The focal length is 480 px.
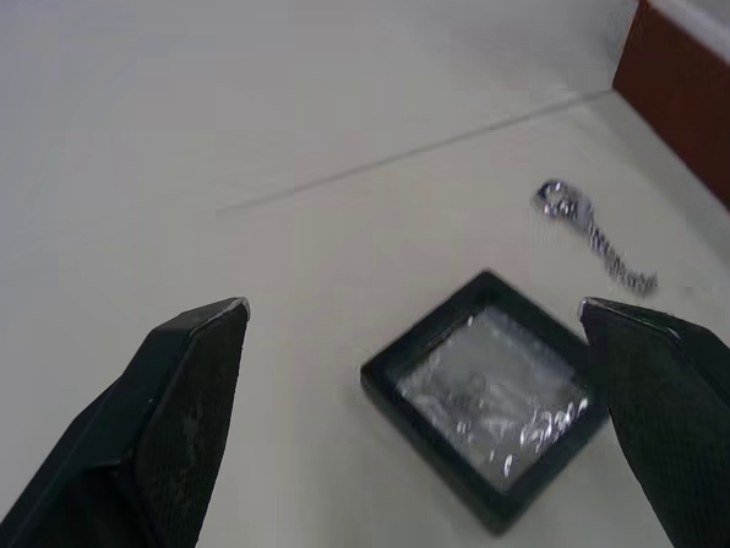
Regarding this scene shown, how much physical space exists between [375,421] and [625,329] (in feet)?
0.396

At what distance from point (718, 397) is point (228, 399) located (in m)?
0.077

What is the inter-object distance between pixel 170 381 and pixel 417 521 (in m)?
0.127

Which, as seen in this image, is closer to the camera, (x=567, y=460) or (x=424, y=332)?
(x=567, y=460)

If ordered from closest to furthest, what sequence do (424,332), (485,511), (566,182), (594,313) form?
1. (594,313)
2. (485,511)
3. (424,332)
4. (566,182)

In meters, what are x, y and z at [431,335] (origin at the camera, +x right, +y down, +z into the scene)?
(0.025, 0.023, 0.185)

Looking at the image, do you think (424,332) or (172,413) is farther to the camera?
(424,332)

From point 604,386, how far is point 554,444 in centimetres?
7.3

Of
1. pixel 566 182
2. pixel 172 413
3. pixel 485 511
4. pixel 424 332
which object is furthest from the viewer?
pixel 566 182

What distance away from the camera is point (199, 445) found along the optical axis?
2.91 inches

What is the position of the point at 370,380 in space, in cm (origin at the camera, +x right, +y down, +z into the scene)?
(0.2, 3.8, 17.3)

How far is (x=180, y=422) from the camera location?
0.222ft

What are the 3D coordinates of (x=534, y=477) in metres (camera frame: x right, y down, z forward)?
(0.052, 0.063, 0.148)

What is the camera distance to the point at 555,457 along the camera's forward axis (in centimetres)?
15.1

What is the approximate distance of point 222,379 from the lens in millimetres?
85

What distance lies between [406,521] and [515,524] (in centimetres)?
3.6

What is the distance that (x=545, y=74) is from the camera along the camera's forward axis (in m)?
0.317

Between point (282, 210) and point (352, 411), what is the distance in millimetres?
124

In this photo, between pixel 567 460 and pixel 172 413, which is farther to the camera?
pixel 567 460

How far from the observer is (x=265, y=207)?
27.0 centimetres

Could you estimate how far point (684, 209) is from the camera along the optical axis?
23.3cm

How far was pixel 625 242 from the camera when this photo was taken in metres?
0.224

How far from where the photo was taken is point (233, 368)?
3.64 inches
